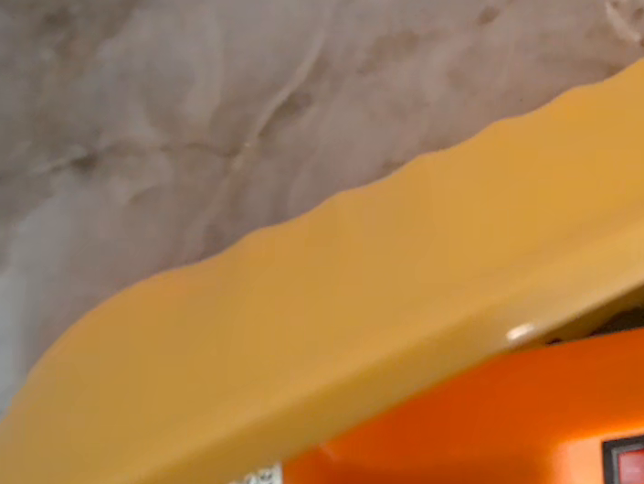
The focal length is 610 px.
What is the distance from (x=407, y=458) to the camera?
9.7cm

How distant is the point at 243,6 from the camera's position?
0.101 meters

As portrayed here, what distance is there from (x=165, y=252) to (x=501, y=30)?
7.1 centimetres

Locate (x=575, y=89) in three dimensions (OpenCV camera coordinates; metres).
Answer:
(0.049, -0.028, 0.111)

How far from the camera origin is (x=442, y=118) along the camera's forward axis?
0.368 feet

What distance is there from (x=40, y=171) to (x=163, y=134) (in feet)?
0.063

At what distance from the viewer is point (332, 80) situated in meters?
0.107

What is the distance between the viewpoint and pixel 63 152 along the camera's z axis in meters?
0.107

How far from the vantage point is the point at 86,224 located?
11.2 cm

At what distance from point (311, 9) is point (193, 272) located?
0.045 metres

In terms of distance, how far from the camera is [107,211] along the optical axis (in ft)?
0.367

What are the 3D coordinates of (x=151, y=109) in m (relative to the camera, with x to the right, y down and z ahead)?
(-0.027, -0.020, 0.106)

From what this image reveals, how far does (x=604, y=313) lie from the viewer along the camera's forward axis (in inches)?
4.91

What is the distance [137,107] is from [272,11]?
2.6cm

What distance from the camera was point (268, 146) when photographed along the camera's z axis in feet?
0.363

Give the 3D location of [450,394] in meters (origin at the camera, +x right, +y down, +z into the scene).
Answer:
(0.022, 0.023, 0.100)

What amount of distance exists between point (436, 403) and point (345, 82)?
53 mm
